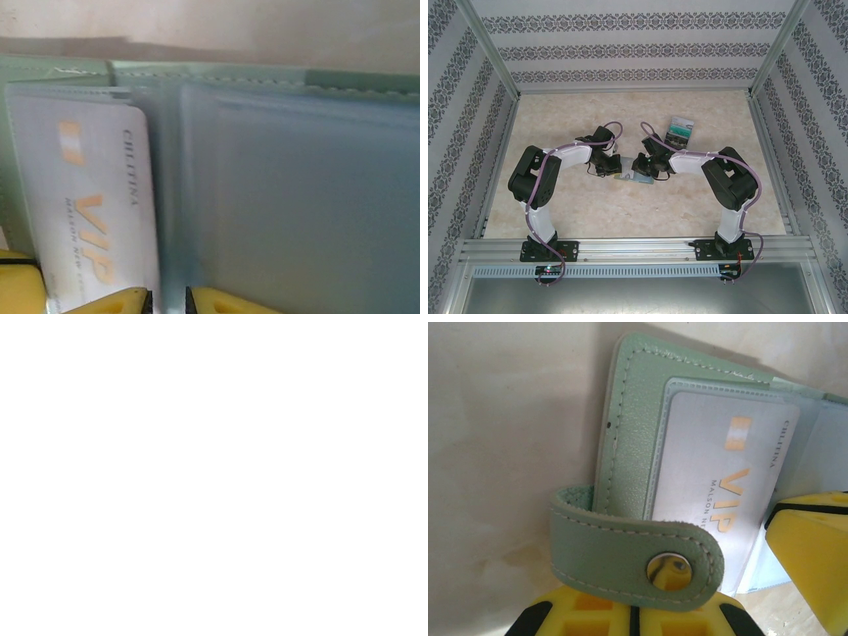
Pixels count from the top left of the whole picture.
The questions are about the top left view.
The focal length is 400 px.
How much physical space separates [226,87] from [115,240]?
49 mm

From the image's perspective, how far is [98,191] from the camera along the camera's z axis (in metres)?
0.100

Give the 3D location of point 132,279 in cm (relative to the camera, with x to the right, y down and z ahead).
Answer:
(-2.0, 3.2, 10.2)

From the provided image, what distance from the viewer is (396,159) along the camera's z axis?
68 mm

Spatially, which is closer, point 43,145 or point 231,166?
point 231,166

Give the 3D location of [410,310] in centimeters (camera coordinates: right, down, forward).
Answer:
(3.5, 2.7, 7.3)

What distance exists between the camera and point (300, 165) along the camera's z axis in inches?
2.99

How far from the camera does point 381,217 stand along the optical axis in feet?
0.235

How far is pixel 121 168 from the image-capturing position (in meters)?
0.094

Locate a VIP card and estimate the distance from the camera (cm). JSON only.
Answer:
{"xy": [91, 212], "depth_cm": 10.4}

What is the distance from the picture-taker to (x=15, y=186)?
12.5cm

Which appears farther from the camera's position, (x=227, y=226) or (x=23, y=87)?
(x=23, y=87)

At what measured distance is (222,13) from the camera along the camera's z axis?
79mm

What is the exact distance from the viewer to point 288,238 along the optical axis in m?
0.081

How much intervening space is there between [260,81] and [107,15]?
1.66 inches

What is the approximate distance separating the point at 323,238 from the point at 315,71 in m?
0.031
